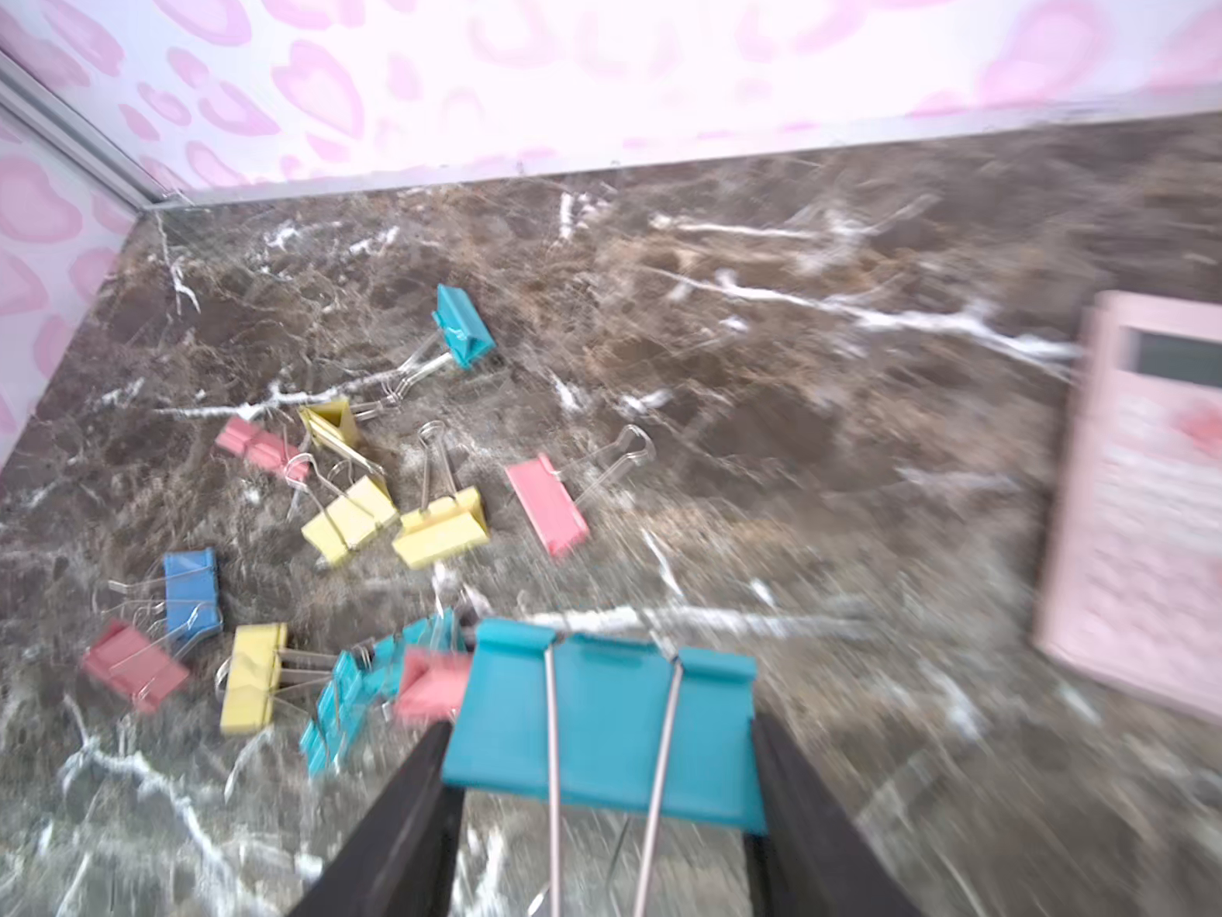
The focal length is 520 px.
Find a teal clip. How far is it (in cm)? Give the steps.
Position in the image: (466, 333)
Endpoints: (438, 287), (479, 358)
Size in pixels = √((479 − 438)² + (358 − 287)²) = 82 px
Physical size ≈ 5.4 cm
Depth = focal length × physical size ÷ size in pixels = 520 × 5.4 ÷ 82 = 34.2 cm
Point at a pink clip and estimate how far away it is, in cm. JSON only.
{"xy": [243, 440], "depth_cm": 32.1}
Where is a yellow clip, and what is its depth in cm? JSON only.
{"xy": [253, 676], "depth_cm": 29.5}
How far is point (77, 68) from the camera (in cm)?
44.3
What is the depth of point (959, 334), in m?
0.271
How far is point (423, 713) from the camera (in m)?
0.237
